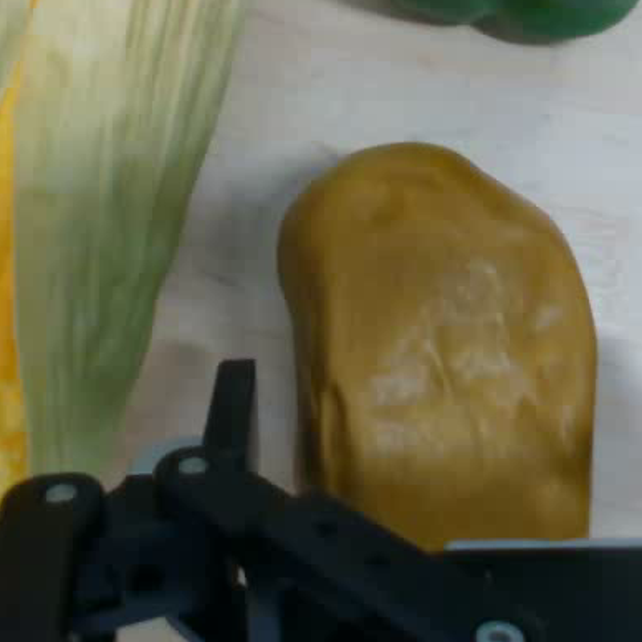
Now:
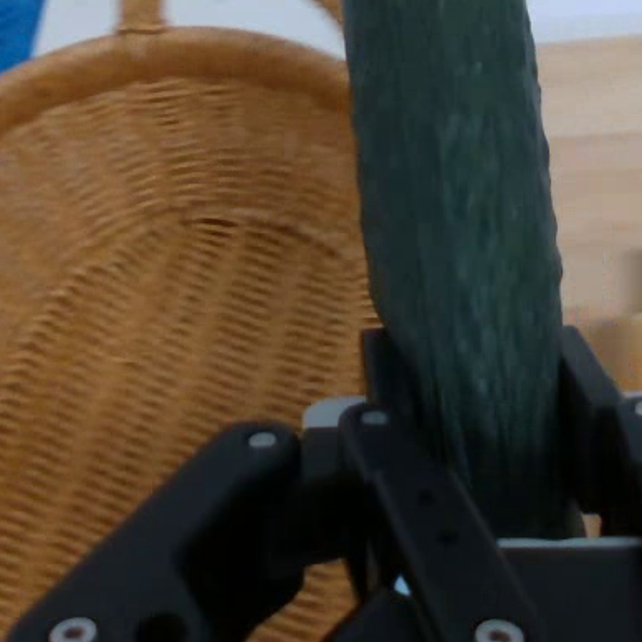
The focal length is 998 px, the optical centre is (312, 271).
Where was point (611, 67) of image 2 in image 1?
out of view
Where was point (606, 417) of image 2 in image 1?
on the gripper
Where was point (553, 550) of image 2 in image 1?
on the gripper
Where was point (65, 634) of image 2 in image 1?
on the gripper
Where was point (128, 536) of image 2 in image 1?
on the gripper
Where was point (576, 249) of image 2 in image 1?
out of view
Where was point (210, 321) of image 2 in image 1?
out of view
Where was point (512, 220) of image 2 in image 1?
out of view
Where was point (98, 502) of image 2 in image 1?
out of view
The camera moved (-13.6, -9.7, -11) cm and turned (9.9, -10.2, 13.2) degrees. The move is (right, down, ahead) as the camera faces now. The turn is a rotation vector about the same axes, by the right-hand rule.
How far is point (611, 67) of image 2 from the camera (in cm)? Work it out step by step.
Match in image 1: out of view, so can't triangulate
Estimated depth: about 42.0 cm
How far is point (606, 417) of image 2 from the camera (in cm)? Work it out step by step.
Match in image 1: it moves with the camera, so can't triangulate
Estimated depth: about 15.3 cm
